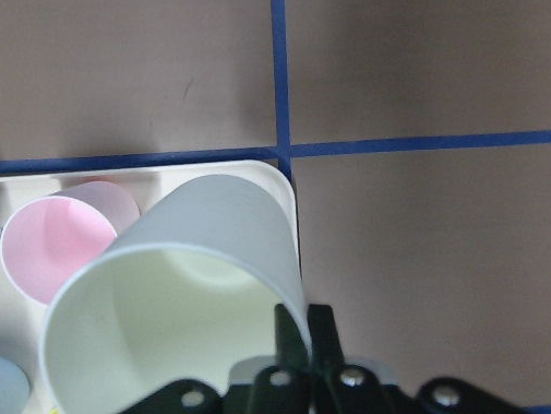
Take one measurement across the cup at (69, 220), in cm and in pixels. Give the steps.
True size ≈ 9.1 cm
Edge pixels: (9, 279), (110, 182)
Size in pixels = sqrt((110 - 9)^2 + (279 - 182)^2) = 140 px
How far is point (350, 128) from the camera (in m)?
0.38
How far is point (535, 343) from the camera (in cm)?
41.7
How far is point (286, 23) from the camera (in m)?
0.37
